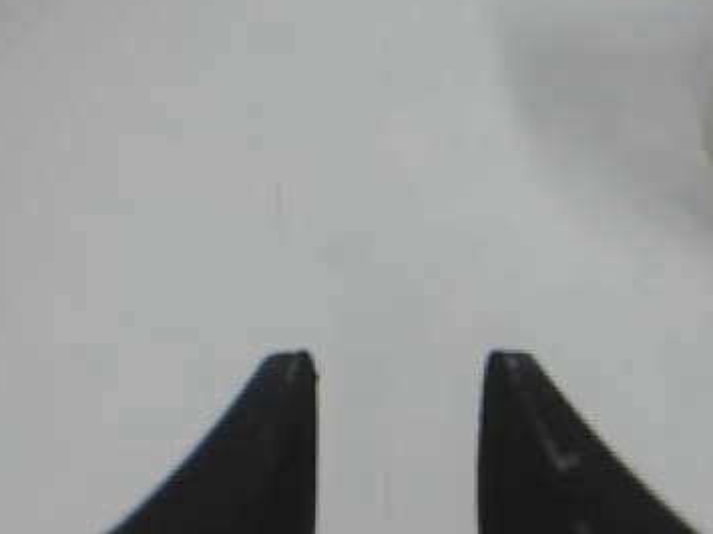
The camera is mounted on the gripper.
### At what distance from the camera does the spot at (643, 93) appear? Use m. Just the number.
0.513

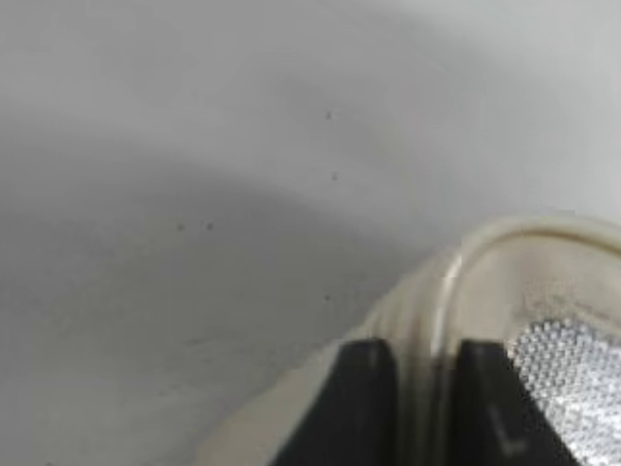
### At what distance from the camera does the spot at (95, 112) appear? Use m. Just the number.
0.256

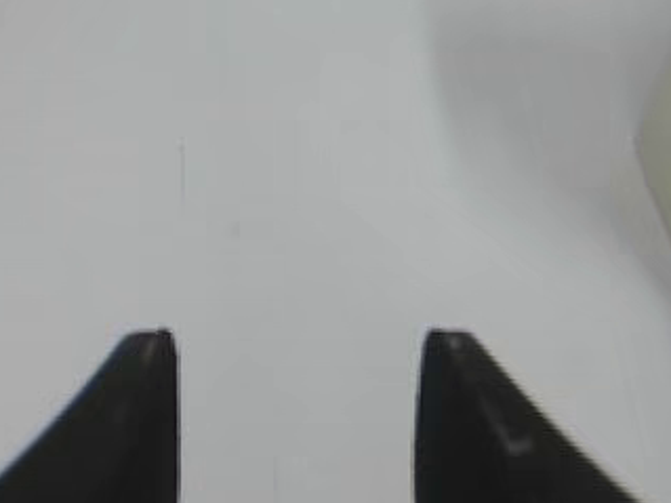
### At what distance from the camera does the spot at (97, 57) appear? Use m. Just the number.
0.502

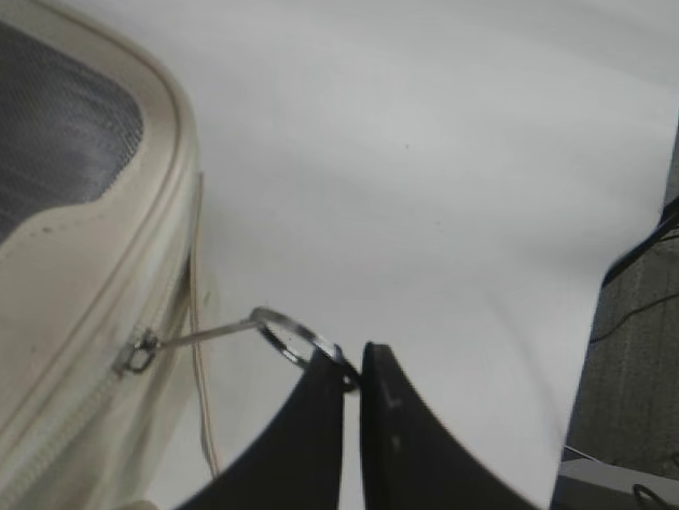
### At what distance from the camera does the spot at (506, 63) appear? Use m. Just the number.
0.353

